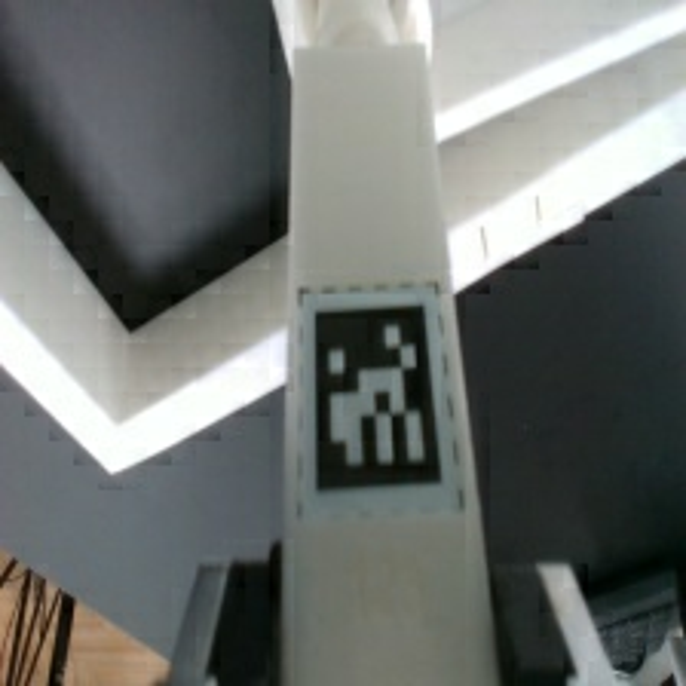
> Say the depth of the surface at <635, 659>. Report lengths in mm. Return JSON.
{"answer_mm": 517}
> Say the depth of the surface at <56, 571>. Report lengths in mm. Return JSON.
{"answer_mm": 353}
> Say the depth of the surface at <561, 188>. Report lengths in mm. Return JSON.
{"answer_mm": 174}
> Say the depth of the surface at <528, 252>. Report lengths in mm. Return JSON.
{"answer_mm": 235}
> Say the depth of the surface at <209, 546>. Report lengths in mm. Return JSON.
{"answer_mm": 354}
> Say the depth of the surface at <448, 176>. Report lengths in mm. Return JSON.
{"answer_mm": 187}
